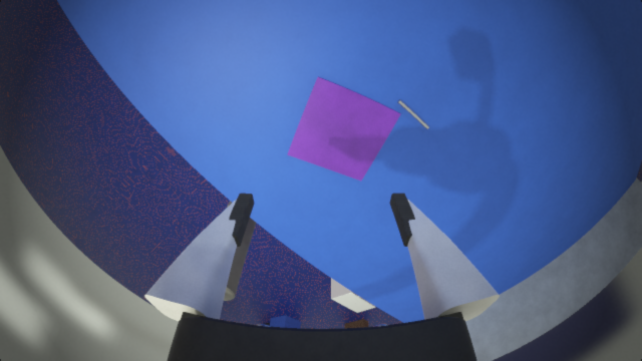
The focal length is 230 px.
Q1. Pick the farther one: point 175,19 or point 128,177. Use a full sentence.
A1. Comparing how far point 175,19 and point 128,177 are from the camera, the farther is point 128,177.

Q2. Pick the farther one: point 286,242 or the tile at 341,129. Use a full sentence.
A2. Comparing how far point 286,242 and the tile at 341,129 are from the camera, the farther is point 286,242.

Q3. From the camera, how far is point 116,79? Use a full sentence.
A3. Along the camera's viewing axis, point 116,79 is 174 mm out.

Q4. Looking at this photo, what's the depth of point 446,169? Use a full sentence.
A4. In this image, the depth of point 446,169 is roughly 239 mm.

Q5. How far into the scene is point 359,165, counting from the camera? Use a full sentence.
A5. The camera's distance to point 359,165 comes out to 237 mm.

Q6. Taking depth into account, what's the distance between point 116,79 and the tile at 341,129? Use a full sentence.
A6. Going straight from point 116,79 to the tile at 341,129 covers 274 mm.

Q7. Find the depth of point 468,166. Use a full sentence.
A7. The distance between the lens and point 468,166 is 236 mm.

